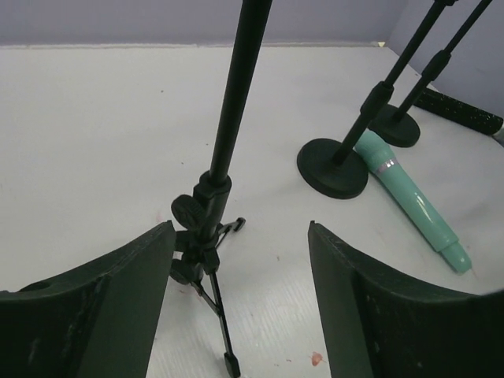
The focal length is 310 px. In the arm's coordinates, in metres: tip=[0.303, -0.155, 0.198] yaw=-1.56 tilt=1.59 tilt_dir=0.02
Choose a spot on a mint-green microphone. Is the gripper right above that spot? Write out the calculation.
Mint-green microphone: pixel (372, 147)
Spot straight below the gripper: (203, 338)
Error right in the image: about 0.220 m
Error up in the image: about 0.271 m
Image right, in the arm's axes = (cos(yaw), sin(yaw)) = (cos(-1.56), sin(-1.56)) = (0.011, -1.000)
Image up, in the arm's axes = (-sin(yaw), cos(yaw)) = (1.000, 0.011)
Move = error right * image right + error up * image up = 0.220 * (0.011, -1.000) + 0.271 * (1.000, 0.011) = (0.273, -0.217) m
Goal = tip + move = (0.303, -0.155) + (0.273, -0.217) = (0.576, -0.372) m
Distance to move = sqrt(0.273^2 + (-0.217)^2) = 0.349 m
Lined up (within 0.02 m)? 0.349 >= 0.02, so no
